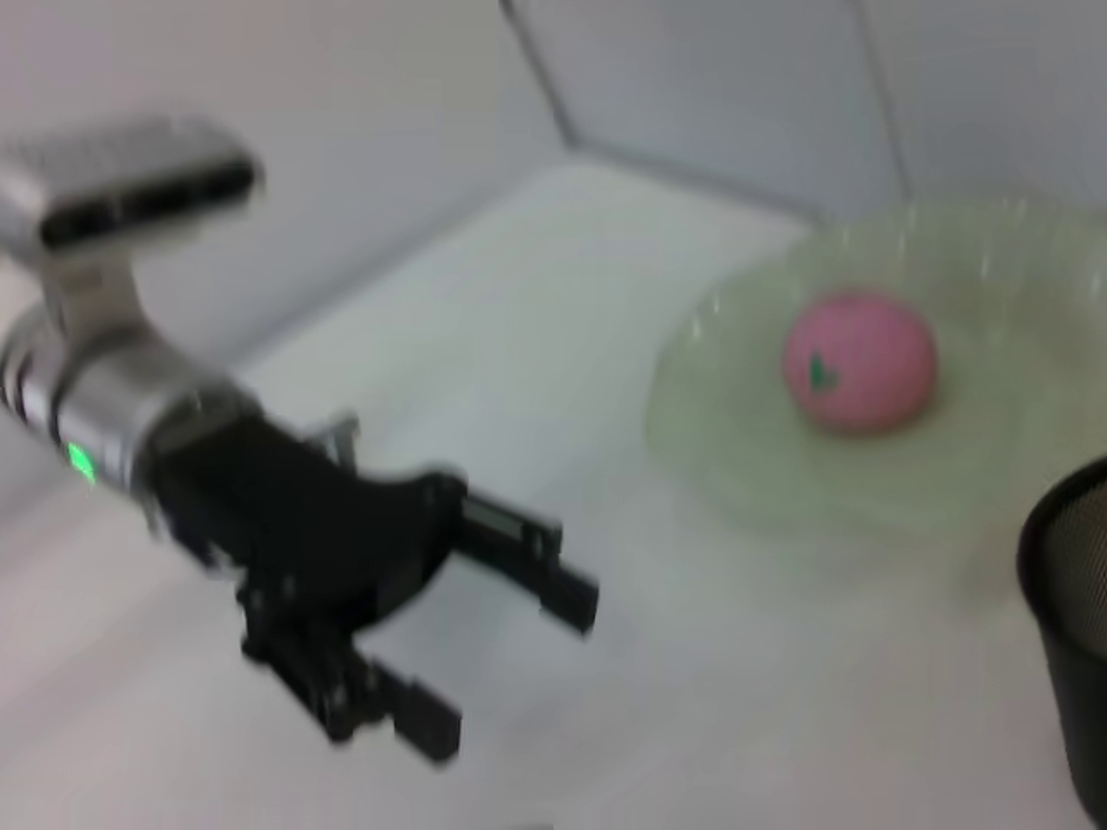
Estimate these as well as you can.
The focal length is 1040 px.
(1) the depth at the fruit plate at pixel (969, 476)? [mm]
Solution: 442
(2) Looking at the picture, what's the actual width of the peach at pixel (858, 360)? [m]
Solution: 0.067
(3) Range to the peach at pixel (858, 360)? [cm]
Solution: 45.6
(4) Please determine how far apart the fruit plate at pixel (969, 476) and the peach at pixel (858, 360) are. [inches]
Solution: 2.6
